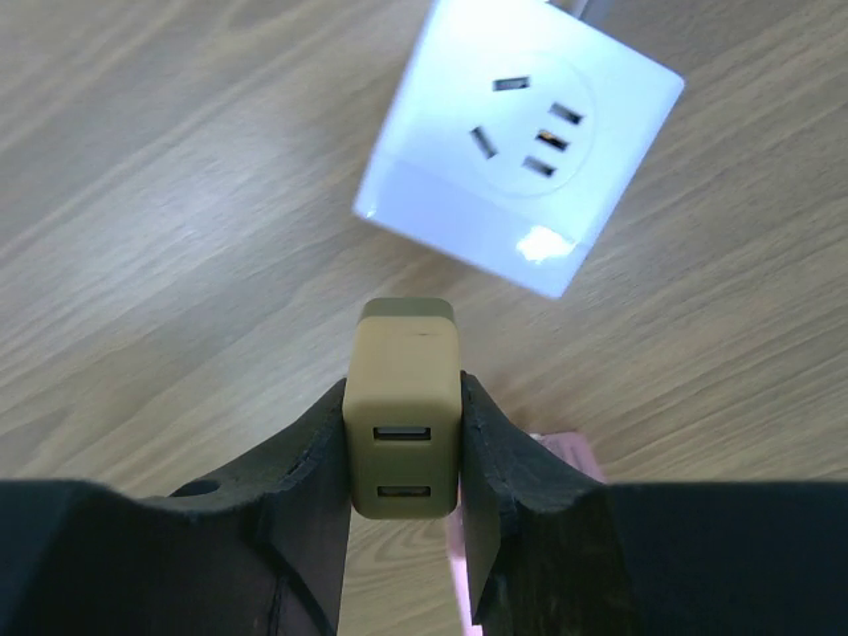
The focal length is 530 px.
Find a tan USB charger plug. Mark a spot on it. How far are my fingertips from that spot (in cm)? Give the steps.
Where the fingertips would meet: pixel (408, 389), depth ≈ 14.9 cm
Tan USB charger plug: pixel (402, 407), depth ≈ 11.2 cm
Ahead = object depth - fingertip depth = 11.2 - 14.9 = -3.7 cm
Right of the fingertips ≈ 0.0 cm
Down from the fingertips ≈ -0.1 cm
Total distance = sqrt(ahead^2 + right^2 + down^2) = sqrt((-3.7)^2 + 0.0^2 + (-0.1)^2) = 3.7 cm
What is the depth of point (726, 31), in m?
0.17
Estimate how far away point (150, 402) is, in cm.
21.1
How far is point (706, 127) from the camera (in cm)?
17.9
